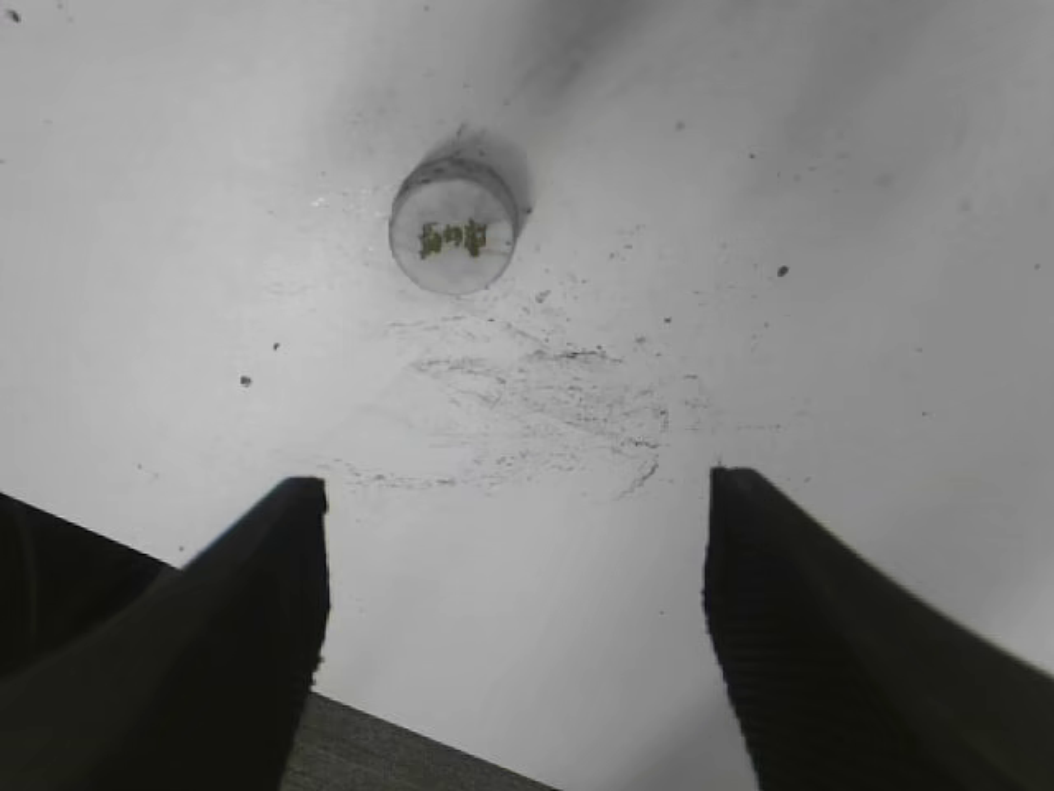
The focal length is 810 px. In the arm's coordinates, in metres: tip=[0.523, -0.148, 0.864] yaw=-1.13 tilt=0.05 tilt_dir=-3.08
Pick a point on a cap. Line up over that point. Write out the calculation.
Cap: pixel (453, 229)
Spot straight below the gripper: (522, 299)
Gap right in the picture ≈ -0.016 m
Gap up in the picture ≈ 0.022 m
Picture right, in the arm's axes = (cos(yaw), sin(yaw)) = (cos(-1.13), sin(-1.13)) = (0.427, -0.904)
Picture up, in the arm's axes = (-sin(yaw), cos(yaw)) = (0.904, 0.427)
Move = gap right × picture right + gap up × picture up = -0.016 × (0.427, -0.904) + 0.022 × (0.904, 0.427) = (0.013, 0.024) m
Target = tip + move = (0.523, -0.148) + (0.013, 0.024) = (0.536, -0.124) m
Distance to move = √(0.013² + 0.024²) = 0.027 m
Lined up before the move (within 0.02 m)? 0.027 ≥ 0.02, so no
